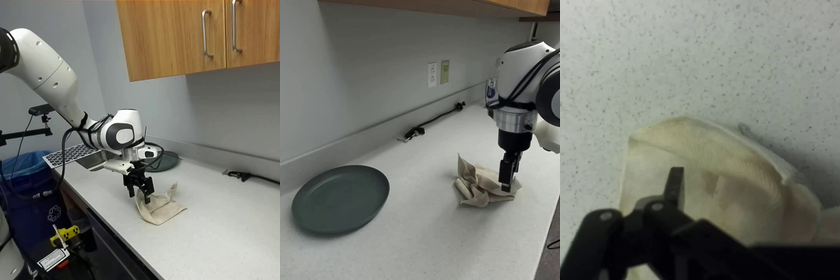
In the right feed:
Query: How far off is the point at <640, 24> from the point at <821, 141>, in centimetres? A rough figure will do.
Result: Approximately 16 cm.
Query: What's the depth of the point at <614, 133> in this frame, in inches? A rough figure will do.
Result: Approximately 9 in.
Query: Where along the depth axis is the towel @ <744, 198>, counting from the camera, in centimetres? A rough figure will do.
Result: Approximately 21 cm.
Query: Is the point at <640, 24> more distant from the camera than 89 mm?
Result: Yes.
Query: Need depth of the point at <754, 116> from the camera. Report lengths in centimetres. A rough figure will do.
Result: Approximately 22 cm.
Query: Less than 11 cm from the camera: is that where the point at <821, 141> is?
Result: No.
